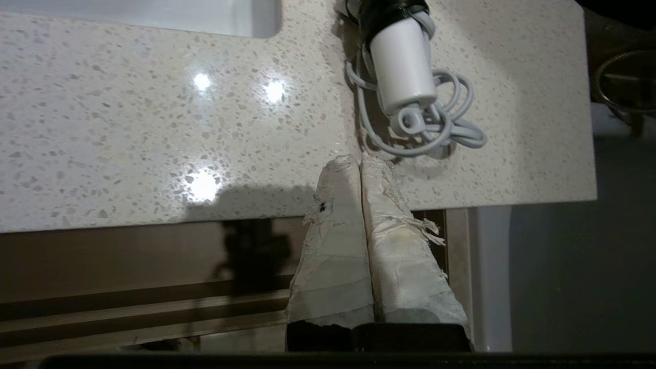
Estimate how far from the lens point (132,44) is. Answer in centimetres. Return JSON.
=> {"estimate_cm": 20.2}
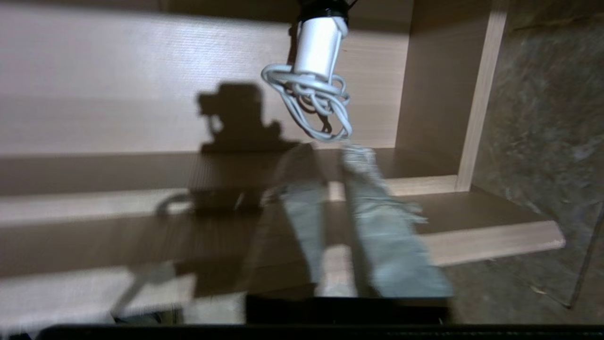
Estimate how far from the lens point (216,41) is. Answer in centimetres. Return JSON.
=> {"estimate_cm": 31.7}
